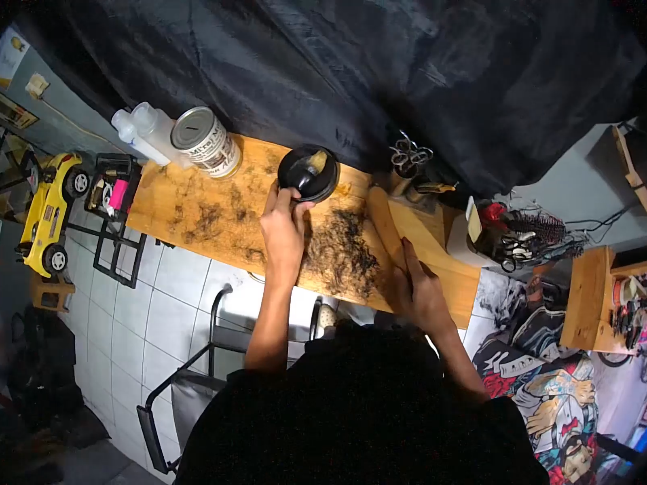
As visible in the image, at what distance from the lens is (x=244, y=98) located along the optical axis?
1.057 feet

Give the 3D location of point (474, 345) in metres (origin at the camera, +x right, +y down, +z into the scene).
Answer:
(0.910, 0.607, 1.189)

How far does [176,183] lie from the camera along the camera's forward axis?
1.516ft

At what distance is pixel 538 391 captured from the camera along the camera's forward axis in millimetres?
602

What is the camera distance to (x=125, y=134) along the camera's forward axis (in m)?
0.331

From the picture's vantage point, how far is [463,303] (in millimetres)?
403

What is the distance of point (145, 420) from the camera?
1.609ft

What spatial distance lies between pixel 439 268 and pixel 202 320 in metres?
1.351

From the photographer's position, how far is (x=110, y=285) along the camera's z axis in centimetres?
133.9

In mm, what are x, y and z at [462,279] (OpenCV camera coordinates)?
(262, 68, 411)

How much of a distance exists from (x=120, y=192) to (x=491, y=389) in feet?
6.463

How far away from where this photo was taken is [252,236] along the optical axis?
440 mm

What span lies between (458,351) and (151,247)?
173.0 cm

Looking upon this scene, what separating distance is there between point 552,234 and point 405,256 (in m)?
0.557

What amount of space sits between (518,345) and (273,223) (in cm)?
134.9

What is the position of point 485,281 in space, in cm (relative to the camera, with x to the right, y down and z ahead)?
(96.6, 22.6, 124.2)

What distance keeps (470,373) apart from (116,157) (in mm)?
1408

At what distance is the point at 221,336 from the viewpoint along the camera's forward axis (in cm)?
126.1
